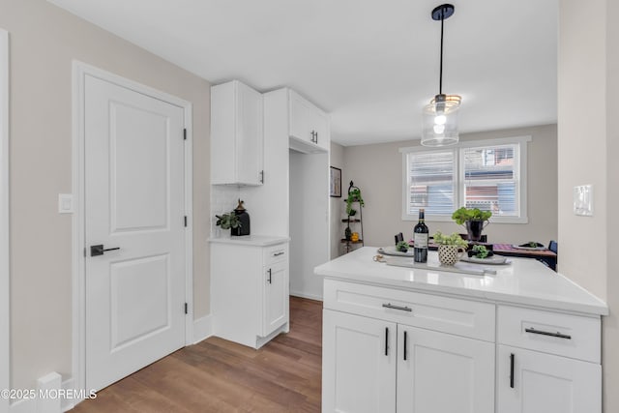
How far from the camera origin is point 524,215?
4.44 meters

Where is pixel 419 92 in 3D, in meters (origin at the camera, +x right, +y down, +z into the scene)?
(1.17, -1.22, 3.09)

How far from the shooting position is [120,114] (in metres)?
2.07

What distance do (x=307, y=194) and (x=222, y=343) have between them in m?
2.07

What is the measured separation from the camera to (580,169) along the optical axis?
1.18m

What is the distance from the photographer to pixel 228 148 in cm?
270

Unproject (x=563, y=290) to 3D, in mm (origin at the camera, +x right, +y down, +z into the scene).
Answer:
(1016, 337, 1159)

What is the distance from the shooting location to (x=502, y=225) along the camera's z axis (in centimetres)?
457

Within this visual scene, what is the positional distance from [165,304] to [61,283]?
78cm

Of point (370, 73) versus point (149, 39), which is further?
point (370, 73)

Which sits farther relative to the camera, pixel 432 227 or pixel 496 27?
pixel 432 227

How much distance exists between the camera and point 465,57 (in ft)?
7.68

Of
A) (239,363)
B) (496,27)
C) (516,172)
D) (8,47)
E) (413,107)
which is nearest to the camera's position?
(8,47)

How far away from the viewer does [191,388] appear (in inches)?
78.0

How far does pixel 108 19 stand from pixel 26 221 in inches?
53.7

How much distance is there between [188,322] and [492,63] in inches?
135

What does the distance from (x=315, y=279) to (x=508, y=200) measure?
330 centimetres

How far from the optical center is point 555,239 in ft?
14.2

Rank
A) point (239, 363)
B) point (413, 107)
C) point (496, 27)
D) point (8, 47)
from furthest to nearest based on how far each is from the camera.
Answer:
point (413, 107), point (239, 363), point (496, 27), point (8, 47)

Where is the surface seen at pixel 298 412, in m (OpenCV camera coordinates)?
(-0.07, 1.25, 1.76)

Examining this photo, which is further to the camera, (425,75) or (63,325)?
(425,75)

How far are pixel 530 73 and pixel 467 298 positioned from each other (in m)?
2.50

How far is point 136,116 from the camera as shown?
2.18m
